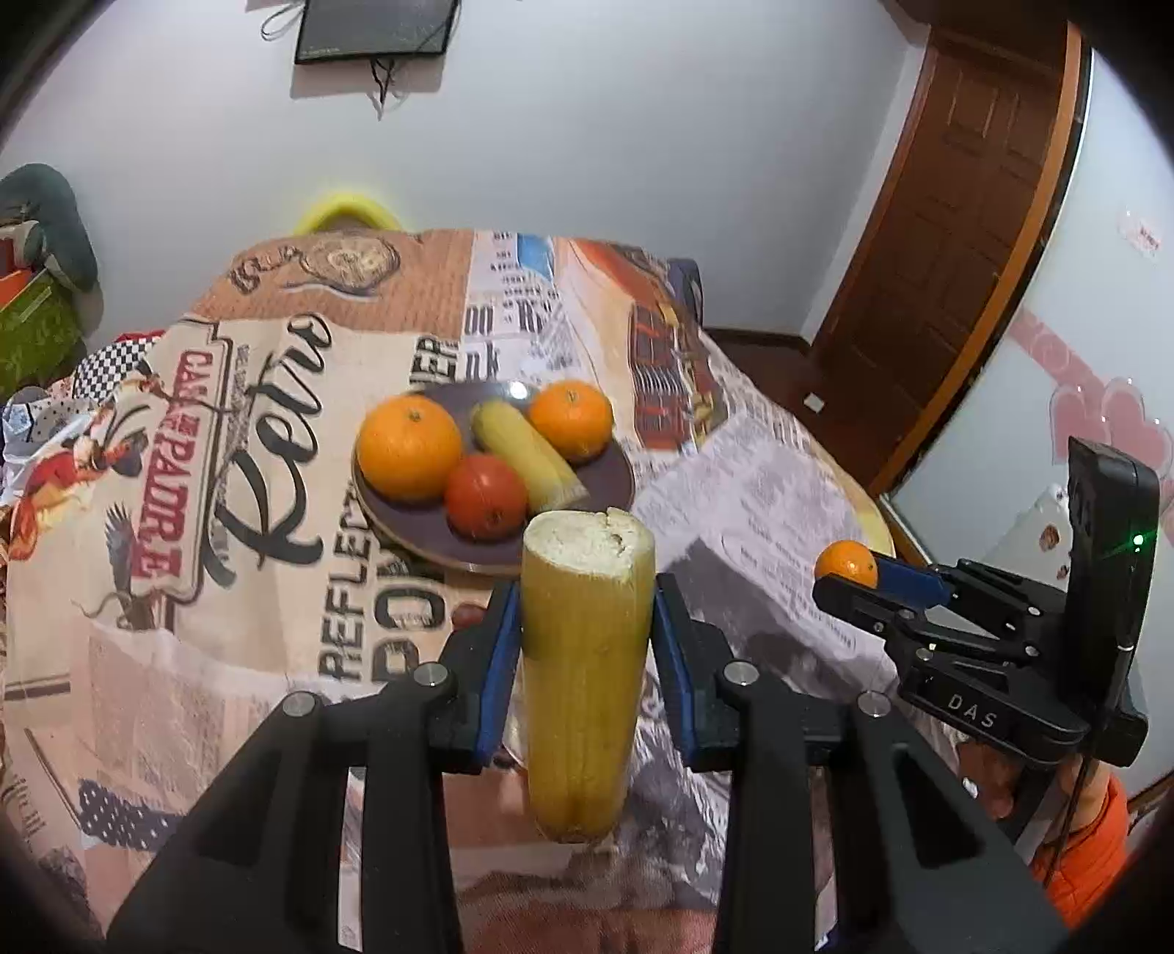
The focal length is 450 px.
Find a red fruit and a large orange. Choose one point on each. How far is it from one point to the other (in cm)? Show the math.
Red fruit: at (483, 492), depth ≈ 24.1 cm
Large orange: at (409, 442), depth ≈ 24.4 cm
Gap across the image ≈ 5.3 cm
Depth gap = 24.4 - 24.1 = 0.3 cm
Distance = √(gap across the image² + depth gap²) = √(5.3² + 0.3²) = 5.3 cm
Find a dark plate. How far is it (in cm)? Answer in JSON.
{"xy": [417, 528], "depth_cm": 25.1}
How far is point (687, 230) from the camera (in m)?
1.46
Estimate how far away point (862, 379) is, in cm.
181.4
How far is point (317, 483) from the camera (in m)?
0.26
